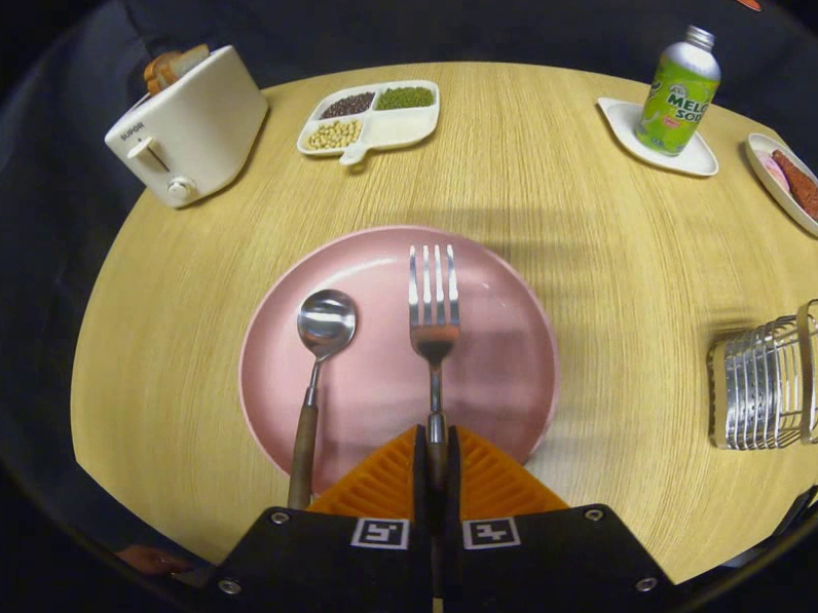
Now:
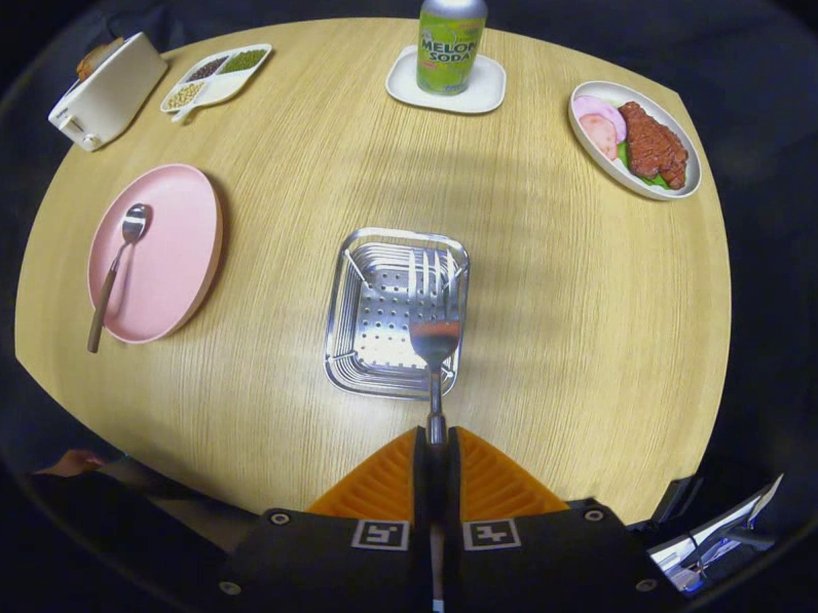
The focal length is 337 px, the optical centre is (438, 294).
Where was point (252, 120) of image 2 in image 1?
[477, 174]
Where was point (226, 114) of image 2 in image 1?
[425, 163]
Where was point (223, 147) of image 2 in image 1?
[451, 207]
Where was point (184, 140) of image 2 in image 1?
[367, 194]
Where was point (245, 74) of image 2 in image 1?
[424, 113]
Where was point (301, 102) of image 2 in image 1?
[532, 156]
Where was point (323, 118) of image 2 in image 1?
[576, 177]
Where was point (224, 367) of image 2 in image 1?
hidden
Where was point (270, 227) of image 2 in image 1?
[589, 316]
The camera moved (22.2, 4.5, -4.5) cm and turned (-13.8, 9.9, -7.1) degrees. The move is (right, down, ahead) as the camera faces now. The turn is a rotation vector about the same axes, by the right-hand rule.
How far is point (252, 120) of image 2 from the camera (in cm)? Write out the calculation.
Match in image 1: (477, 174)
Lens distortion: too large to triangulate
Estimated depth: about 29.5 cm
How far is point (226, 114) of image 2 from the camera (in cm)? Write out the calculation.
Match in image 1: (425, 163)
Lens distortion: too large to triangulate
Estimated depth: about 29.4 cm
